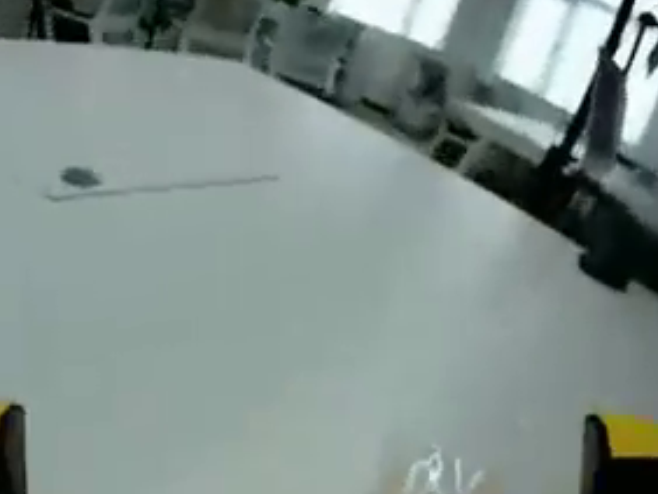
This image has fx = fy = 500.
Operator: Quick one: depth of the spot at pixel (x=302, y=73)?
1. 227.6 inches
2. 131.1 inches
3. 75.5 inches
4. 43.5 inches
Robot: 2.
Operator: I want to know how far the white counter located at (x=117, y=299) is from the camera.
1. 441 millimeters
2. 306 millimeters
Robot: 2.
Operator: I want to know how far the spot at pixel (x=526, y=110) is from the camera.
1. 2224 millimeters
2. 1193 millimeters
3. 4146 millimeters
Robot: 3.
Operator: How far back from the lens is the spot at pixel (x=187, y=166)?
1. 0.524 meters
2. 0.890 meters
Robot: 1.
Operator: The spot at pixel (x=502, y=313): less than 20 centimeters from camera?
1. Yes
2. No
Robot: 2.
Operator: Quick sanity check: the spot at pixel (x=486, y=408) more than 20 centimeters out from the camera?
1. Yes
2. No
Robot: 1.
